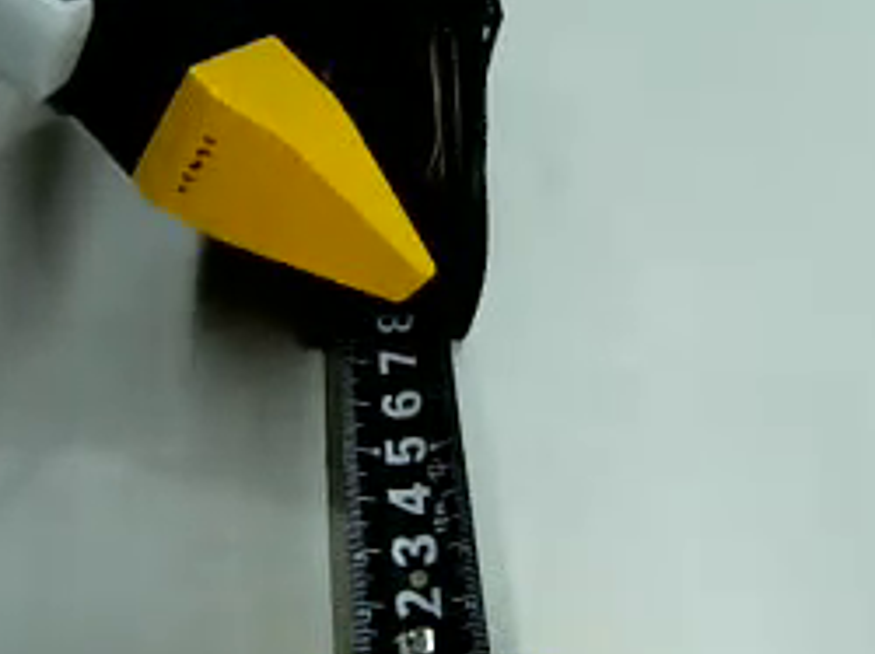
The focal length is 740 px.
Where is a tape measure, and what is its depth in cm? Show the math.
Pixel: (407, 561)
Edge pixels: (338, 528), (470, 513)
Size in pixels = √((470 − 338)² + (528 − 513)²) = 133 px
True size ≈ 2.3 cm
Depth = focal length × true size / size in pixels = 740 × 2.3 / 133 = 12.8 cm
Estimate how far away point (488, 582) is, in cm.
13.8
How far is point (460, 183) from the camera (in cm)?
14.7
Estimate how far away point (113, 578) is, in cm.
13.8
